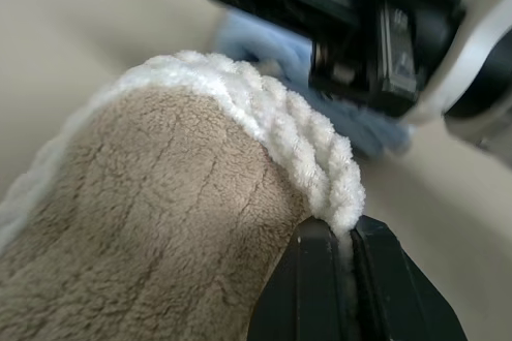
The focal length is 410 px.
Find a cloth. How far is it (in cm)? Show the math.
Location: (246, 39)
Opposite edges: (225, 19), (405, 146)
Apparent size = sqrt((405 - 225)**2 + (146 - 19)**2) = 220 px
True size ~ 15.9 cm
Depth = focal length * true size / apparent size = 410 * 15.9 / 220 = 29.6 cm
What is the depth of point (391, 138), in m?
0.294
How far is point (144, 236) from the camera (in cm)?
9.2
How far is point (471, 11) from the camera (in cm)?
12.4
